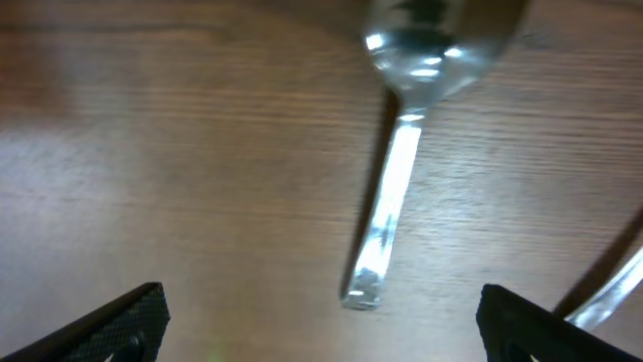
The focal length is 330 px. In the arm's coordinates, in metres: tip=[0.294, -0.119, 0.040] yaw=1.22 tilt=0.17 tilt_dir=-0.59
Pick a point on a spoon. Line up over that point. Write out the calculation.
Spoon: pixel (436, 40)
Going straight down, the gripper lands at: (323, 195)
Gap right in the picture ≈ 0.032 m
Gap up in the picture ≈ 0.063 m
Picture right, in the arm's axes = (cos(yaw), sin(yaw)) = (cos(1.22), sin(1.22)) = (0.344, 0.939)
Picture up, in the arm's axes = (-sin(yaw), cos(yaw)) = (-0.939, 0.344)
Move = gap right × picture right + gap up × picture up = 0.032 × (0.344, 0.939) + 0.063 × (-0.939, 0.344) = (-0.048, 0.052) m
Goal = tip + move = (0.294, -0.119) + (-0.048, 0.052) = (0.246, -0.067) m
Distance to move = √((-0.048)² + 0.052²) = 0.071 m
Lined up before the move (within 0.02 m)? 0.071 ≥ 0.02, so no
